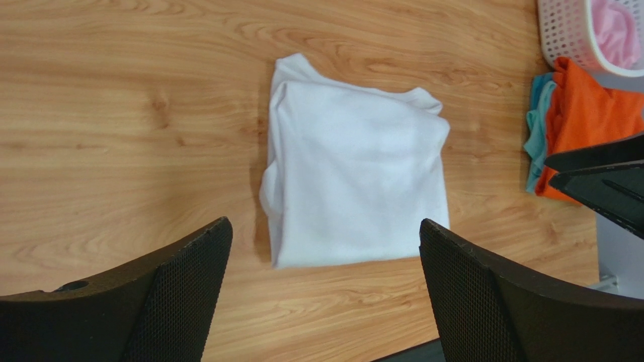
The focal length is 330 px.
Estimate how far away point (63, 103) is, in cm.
25.9
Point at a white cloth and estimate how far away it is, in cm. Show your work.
Pixel: (352, 190)
Edge pixels: (354, 262), (355, 86)
Apparent size = √((355 - 354)² + (262 - 86)²) = 176 px
True size ≈ 19.6 cm
Depth = focal length × true size / apparent size = 330 × 19.6 / 176 = 36.8 cm
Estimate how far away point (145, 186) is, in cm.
28.5
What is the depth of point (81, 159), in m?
0.263
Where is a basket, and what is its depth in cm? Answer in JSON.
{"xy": [569, 40], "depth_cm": 52.5}
